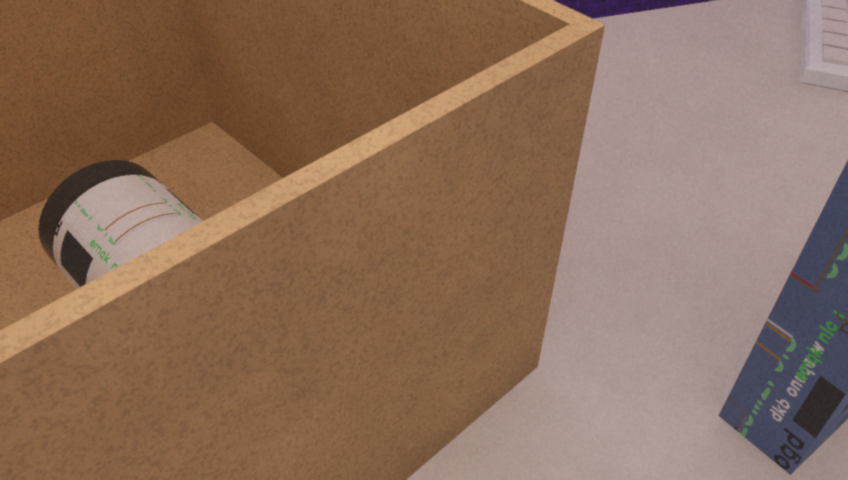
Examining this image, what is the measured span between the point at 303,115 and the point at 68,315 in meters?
0.25

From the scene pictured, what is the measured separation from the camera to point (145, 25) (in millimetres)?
409

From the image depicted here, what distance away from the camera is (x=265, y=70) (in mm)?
390

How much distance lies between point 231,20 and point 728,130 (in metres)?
0.30

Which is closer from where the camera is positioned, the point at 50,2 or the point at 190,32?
the point at 50,2

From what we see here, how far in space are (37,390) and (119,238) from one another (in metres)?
0.18

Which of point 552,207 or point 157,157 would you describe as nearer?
point 552,207

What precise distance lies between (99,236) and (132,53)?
13.3cm

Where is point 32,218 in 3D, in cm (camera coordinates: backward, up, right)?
(-41.1, 1.1, -20.6)

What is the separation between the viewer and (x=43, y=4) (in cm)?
36.6

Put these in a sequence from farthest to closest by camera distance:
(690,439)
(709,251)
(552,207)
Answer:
(709,251) > (690,439) > (552,207)

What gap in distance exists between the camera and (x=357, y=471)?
27.4cm

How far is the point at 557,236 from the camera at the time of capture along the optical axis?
29.0 cm

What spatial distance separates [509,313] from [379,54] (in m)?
0.12

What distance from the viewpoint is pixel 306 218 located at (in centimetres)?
18.1

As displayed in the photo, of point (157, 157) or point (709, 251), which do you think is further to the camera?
point (157, 157)

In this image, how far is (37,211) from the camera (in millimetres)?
415

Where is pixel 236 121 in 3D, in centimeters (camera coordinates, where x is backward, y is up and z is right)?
(-44.7, 6.8, -10.7)

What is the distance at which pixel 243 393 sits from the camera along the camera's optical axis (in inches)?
7.89

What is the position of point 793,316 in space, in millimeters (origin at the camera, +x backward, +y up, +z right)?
(-278, -27, 132)

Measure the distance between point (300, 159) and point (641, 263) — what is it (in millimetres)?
184

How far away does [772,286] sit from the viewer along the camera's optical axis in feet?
1.27

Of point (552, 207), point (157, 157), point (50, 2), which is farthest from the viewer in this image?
point (157, 157)
